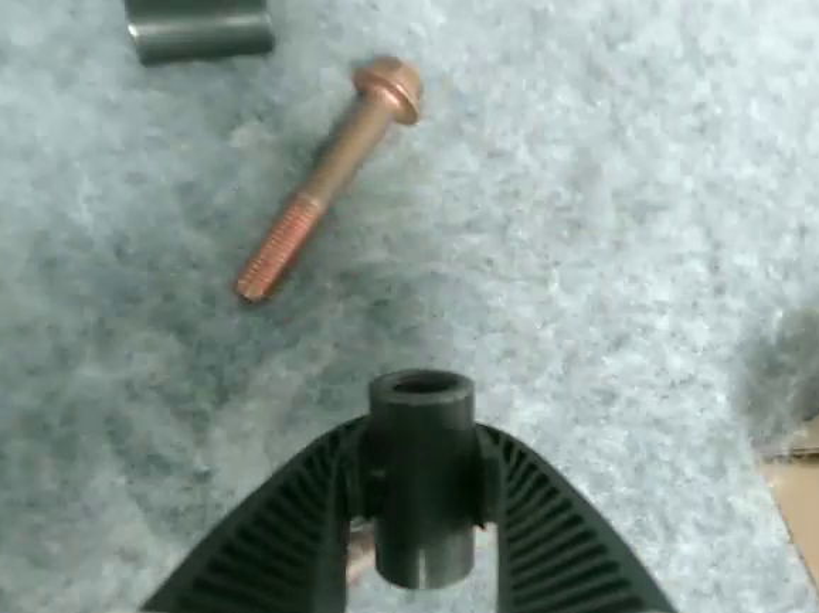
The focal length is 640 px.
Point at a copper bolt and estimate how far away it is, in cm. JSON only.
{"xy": [387, 84], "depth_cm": 16.3}
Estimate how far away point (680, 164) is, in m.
0.197
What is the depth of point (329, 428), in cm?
15.4
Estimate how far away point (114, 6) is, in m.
0.161
